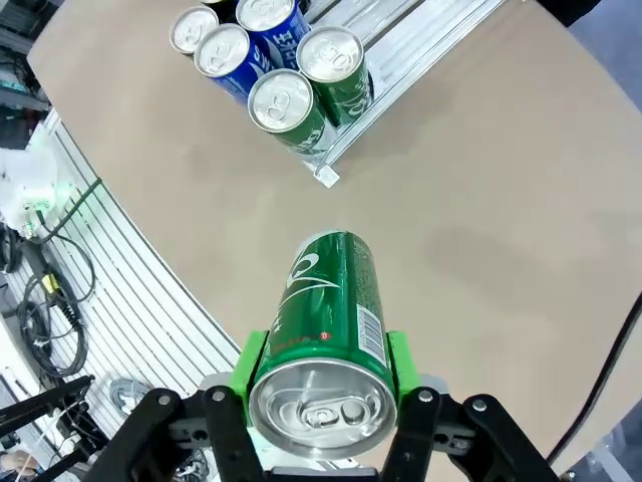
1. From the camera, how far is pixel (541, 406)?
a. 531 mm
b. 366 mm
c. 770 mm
b. 366 mm
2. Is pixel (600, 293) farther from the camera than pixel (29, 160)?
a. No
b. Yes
a. No
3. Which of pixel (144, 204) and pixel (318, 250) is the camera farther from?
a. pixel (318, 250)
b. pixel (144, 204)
b. pixel (144, 204)
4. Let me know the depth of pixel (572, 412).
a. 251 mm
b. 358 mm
b. 358 mm
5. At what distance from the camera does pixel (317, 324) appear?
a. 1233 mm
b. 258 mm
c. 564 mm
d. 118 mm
d. 118 mm
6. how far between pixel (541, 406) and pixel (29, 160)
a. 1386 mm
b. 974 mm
b. 974 mm
